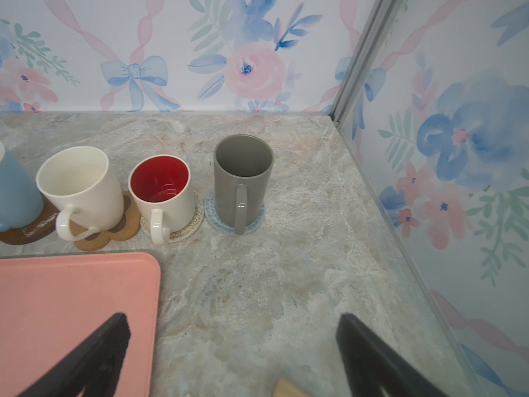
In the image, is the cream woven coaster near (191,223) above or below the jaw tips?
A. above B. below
A
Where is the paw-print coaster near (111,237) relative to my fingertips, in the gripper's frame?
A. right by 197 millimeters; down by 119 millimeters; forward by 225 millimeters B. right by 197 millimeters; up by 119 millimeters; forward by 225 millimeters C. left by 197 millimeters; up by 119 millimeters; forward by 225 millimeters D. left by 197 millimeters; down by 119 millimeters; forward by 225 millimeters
D
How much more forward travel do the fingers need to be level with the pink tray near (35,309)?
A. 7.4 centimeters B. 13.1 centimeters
B
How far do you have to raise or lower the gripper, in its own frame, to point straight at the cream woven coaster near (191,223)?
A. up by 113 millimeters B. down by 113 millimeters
B
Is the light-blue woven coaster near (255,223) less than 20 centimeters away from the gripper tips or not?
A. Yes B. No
B
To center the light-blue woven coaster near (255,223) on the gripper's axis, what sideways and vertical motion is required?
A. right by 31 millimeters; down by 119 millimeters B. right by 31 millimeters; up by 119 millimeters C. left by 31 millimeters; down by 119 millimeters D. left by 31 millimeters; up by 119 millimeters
A
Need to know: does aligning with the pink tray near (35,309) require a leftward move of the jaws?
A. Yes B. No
A
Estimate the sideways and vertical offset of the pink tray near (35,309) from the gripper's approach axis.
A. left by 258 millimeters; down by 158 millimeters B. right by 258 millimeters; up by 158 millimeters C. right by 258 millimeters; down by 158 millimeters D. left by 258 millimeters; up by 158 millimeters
A
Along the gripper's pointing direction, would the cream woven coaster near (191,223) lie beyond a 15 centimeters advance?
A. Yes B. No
A
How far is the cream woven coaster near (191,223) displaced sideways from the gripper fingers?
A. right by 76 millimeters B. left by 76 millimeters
B
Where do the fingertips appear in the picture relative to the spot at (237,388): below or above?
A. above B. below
A
